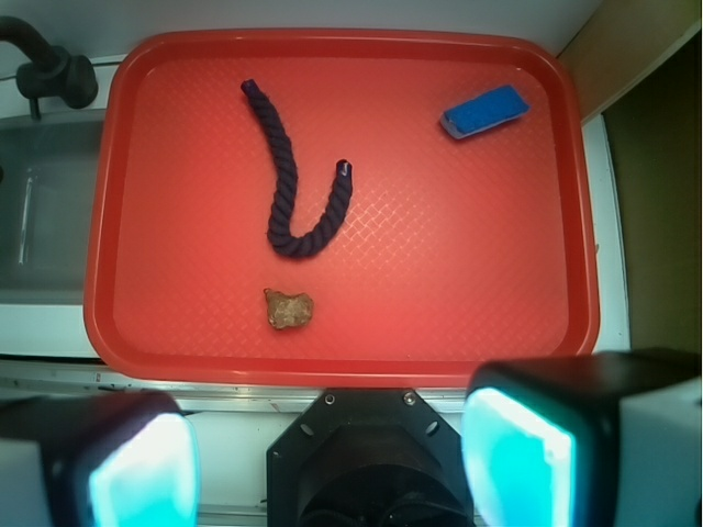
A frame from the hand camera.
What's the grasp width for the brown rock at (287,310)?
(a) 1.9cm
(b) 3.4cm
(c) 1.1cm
(b) 3.4cm

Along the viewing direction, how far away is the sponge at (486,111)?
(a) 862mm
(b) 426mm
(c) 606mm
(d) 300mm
(d) 300mm

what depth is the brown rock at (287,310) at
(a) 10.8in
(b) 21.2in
(a) 10.8in

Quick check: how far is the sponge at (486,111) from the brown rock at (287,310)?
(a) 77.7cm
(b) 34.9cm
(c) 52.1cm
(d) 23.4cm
(d) 23.4cm

